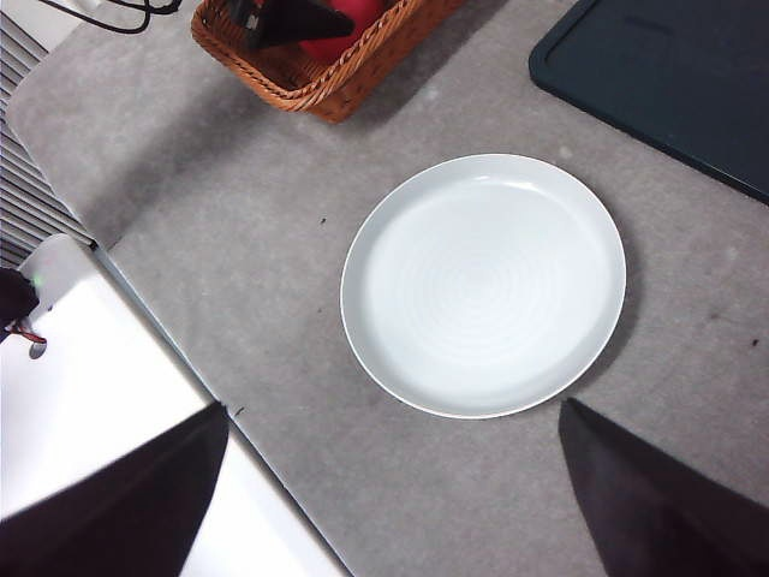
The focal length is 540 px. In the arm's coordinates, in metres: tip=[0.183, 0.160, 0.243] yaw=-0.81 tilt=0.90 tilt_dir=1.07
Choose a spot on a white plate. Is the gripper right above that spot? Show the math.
White plate: pixel (482, 297)
Spot straight below the gripper: (530, 508)
Error right in the image ≈ -0.017 m
Error up in the image ≈ 0.129 m
Image right, in the arm's axes = (cos(yaw), sin(yaw)) = (cos(-0.81), sin(-0.81)) = (0.689, -0.724)
Image up, in the arm's axes = (-sin(yaw), cos(yaw)) = (0.724, 0.689)
Move = error right * image right + error up * image up = -0.017 * (0.689, -0.724) + 0.129 * (0.724, 0.689) = (0.082, 0.101) m
Target = tip + move = (0.183, 0.160) + (0.082, 0.101) = (0.265, 0.261) m
Length of the move = sqrt(0.082^2 + 0.101^2) = 0.130 m
Lined up (within 0.02 m)? 0.130 >= 0.02, so no
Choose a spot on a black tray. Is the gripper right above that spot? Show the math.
Black tray: pixel (674, 71)
Spot straight below the gripper: (530, 508)
Error right in the image ≈ 0.128 m
Error up in the image ≈ 0.277 m
Image right, in the arm's axes = (cos(yaw), sin(yaw)) = (cos(-0.81), sin(-0.81)) = (0.689, -0.724)
Image up, in the arm's axes = (-sin(yaw), cos(yaw)) = (0.724, 0.689)
Move = error right * image right + error up * image up = 0.128 * (0.689, -0.724) + 0.277 * (0.724, 0.689) = (0.289, 0.098) m
Target = tip + move = (0.183, 0.160) + (0.289, 0.098) = (0.472, 0.258) m
Length of the move = sqrt(0.289^2 + 0.098^2) = 0.305 m
Lined up (within 0.02 m)? 0.305 >= 0.02, so no
